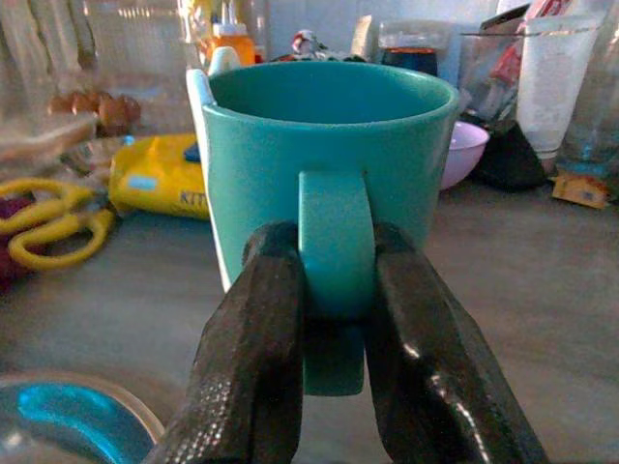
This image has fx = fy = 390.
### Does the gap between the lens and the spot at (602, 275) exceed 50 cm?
no

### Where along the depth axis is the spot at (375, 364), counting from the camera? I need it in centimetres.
The camera is separated from the spot at (375, 364) by 7.1 cm.

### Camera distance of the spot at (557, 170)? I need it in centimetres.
The camera depth at the spot at (557, 170) is 44.8 cm.

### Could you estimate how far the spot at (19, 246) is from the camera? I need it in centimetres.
Seen from the camera, the spot at (19, 246) lies at a depth of 27.2 cm.

